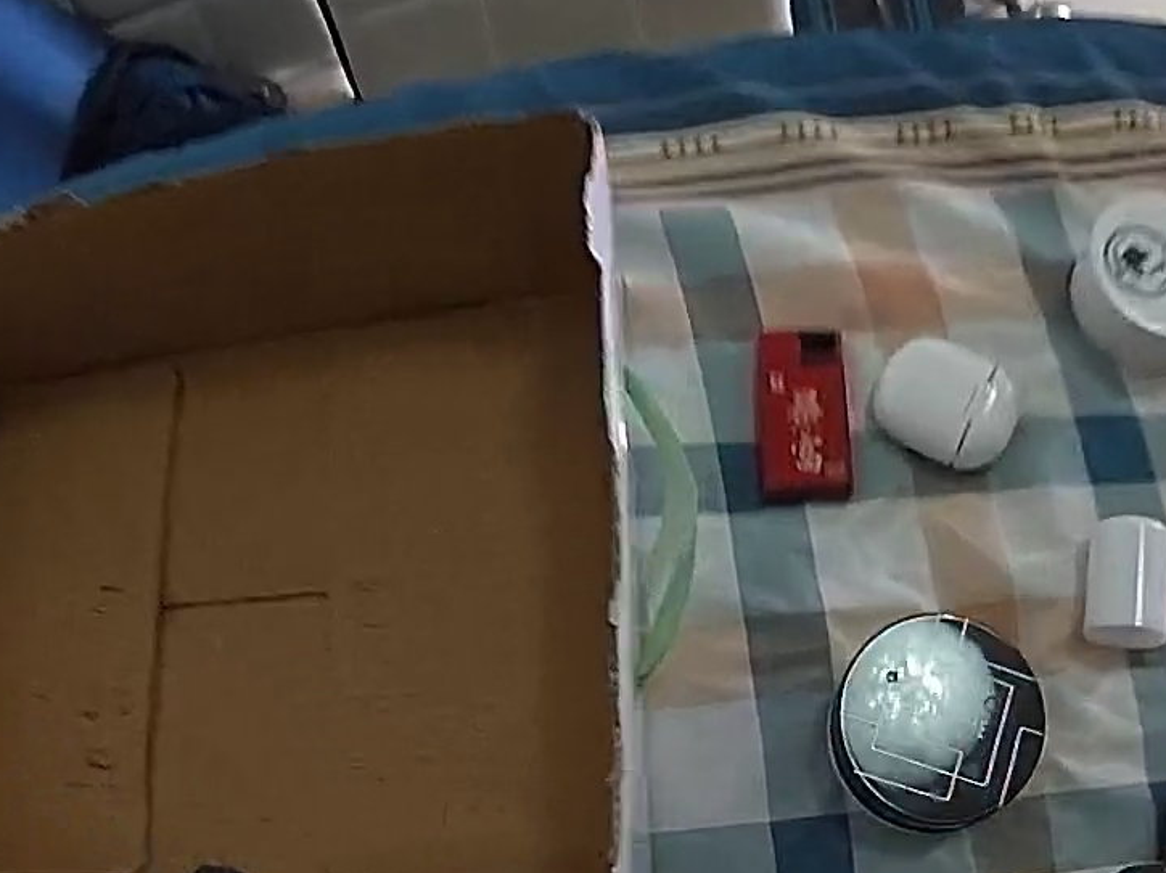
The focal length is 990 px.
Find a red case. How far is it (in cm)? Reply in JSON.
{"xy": [803, 438], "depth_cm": 37.6}
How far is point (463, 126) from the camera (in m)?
0.30
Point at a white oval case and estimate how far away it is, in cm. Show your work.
Pixel: (941, 402)
Edges: (879, 373), (1014, 434)
Size in pixels = √((1014 − 879)² + (434 − 373)²) = 148 px
Real size ≈ 5.8 cm
Depth = focal length × real size / size in pixels = 990 × 5.8 / 148 = 38.8 cm
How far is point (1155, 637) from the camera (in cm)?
34.1
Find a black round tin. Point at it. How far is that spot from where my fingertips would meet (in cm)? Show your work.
Where the fingertips would meet: pixel (677, 842), depth ≈ 13.1 cm
Black round tin: pixel (938, 721), depth ≈ 33.0 cm
Forward = object depth − fingertip depth = 33.0 − 13.1 = 19.9 cm
Right of the fingertips ≈ 8.9 cm
Down from the fingertips ≈ 1.2 cm
Distance = √(forward² + right² + down²) = √(19.9² + 8.9² + 1.2²) = 21.8 cm
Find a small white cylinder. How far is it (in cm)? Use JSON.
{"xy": [1129, 581], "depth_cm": 34.3}
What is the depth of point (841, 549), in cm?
36.8
